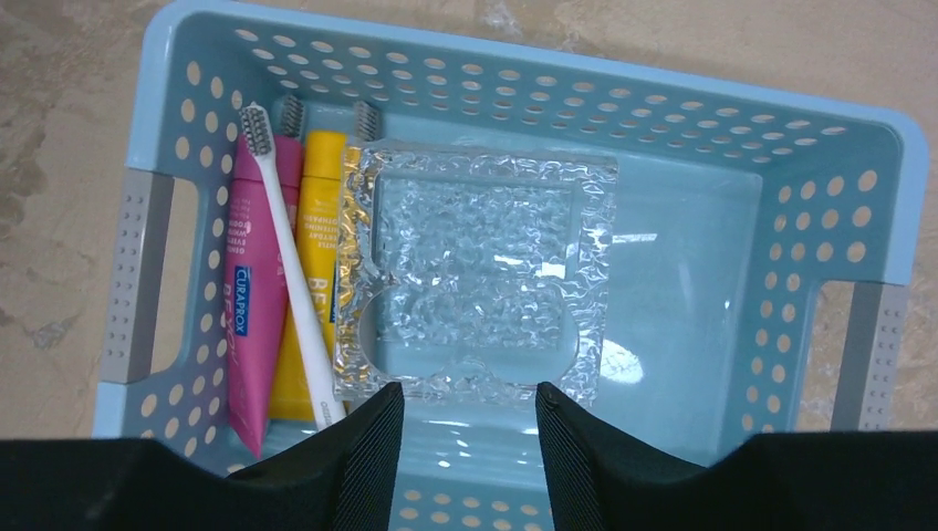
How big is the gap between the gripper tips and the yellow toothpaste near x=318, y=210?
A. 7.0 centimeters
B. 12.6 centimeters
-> B
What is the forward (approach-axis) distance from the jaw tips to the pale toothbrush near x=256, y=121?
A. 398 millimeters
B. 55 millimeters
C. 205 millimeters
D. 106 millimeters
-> D
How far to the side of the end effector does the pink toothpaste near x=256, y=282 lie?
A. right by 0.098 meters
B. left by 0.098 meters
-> B
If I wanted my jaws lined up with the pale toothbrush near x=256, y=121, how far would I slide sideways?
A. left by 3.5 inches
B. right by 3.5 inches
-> A
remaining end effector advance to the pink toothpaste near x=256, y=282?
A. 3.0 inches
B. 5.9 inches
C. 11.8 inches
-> A
